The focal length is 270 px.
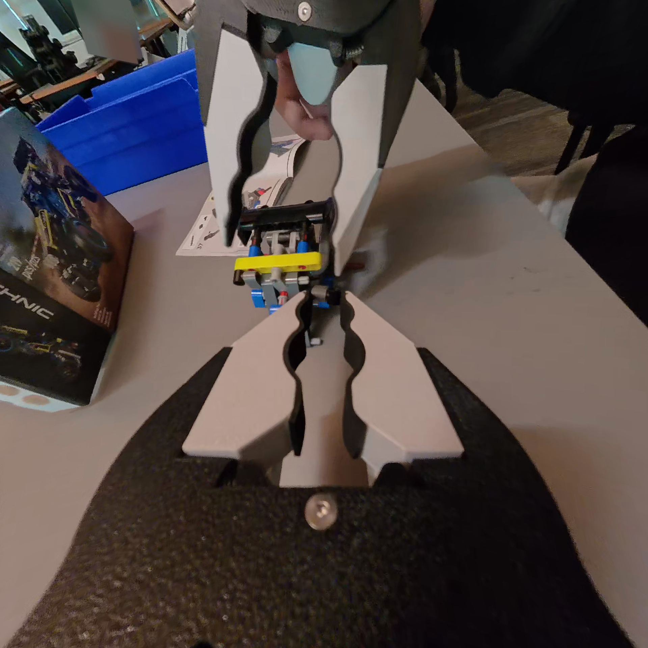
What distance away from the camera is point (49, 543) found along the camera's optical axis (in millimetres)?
167

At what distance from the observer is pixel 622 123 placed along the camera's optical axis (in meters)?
0.224

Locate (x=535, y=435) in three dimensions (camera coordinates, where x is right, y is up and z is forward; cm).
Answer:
(10.6, -5.6, 13.6)

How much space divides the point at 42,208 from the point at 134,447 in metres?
0.293

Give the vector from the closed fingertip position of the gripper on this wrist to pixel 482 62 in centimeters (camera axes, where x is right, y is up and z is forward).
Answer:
(11.3, 17.3, 4.2)

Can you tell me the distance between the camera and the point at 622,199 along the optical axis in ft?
0.618

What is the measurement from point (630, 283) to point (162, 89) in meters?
0.524

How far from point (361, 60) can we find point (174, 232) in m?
0.299

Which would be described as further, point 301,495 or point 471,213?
point 471,213

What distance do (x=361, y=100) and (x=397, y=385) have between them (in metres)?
0.132

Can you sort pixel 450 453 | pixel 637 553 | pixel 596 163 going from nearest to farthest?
pixel 450 453 < pixel 637 553 < pixel 596 163

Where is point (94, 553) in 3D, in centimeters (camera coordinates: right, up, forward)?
(-4.0, -4.0, 4.8)

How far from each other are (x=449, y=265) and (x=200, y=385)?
194mm

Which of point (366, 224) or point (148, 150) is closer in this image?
point (366, 224)

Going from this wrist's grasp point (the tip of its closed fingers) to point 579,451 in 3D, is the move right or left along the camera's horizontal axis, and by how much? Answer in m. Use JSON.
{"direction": "right", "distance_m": 0.120}

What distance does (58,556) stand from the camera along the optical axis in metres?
0.161

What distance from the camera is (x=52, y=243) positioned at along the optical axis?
231mm

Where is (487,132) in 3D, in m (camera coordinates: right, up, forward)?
(0.922, 1.078, 1.530)

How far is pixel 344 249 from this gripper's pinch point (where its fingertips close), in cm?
3.4

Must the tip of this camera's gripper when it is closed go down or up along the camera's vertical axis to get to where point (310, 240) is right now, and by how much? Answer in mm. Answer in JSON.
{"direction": "up", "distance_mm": 39}

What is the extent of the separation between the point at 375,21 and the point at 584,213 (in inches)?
8.05

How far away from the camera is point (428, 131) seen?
1.058 ft

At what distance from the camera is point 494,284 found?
0.618 ft

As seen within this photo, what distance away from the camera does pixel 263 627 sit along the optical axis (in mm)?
38

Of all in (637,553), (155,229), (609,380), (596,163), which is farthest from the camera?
(155,229)

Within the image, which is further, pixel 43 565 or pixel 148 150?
pixel 148 150

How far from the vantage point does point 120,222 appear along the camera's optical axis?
34.1 cm
